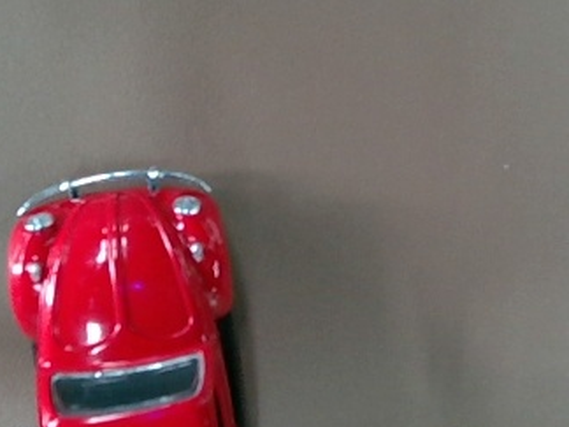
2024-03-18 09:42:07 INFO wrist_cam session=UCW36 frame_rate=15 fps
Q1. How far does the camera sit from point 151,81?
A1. 155 millimetres

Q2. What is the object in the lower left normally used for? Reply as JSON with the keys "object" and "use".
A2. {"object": "toy car", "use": "playing with or displaying as a model"}

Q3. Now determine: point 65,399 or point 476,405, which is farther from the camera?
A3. Point 476,405

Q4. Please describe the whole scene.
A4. A shiny red model car with a silver bumper and headlights sits at the lower left, with its rear cut off by the bottom edge of the photo. The rest of the view is a plain brownish-grey surface with soft shadows to the right of the car.

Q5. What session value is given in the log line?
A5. The session value is UCW36.

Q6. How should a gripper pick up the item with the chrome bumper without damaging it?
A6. Grip it gently by the sides of its body, keeping clear of the thin bumper and the headlights.

